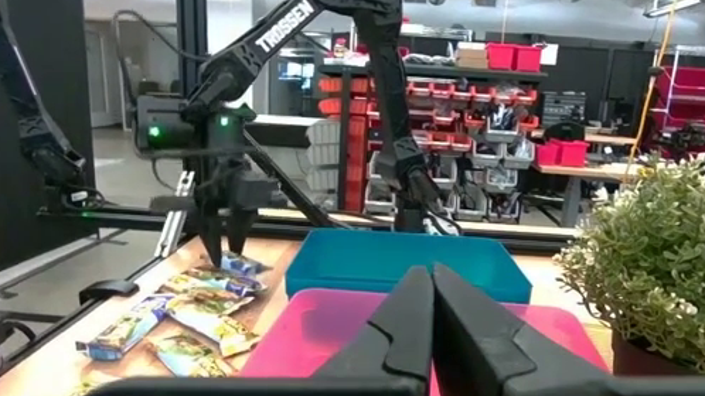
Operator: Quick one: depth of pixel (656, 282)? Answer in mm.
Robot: 285 millimetres
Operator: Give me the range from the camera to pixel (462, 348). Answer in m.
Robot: 0.073 metres
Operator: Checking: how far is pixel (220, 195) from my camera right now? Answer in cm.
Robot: 61.2 centimetres
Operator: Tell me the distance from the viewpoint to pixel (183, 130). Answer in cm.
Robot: 60.9 centimetres
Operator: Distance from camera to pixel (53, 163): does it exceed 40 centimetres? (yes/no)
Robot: yes
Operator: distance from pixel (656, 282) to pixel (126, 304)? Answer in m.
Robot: 0.532 metres
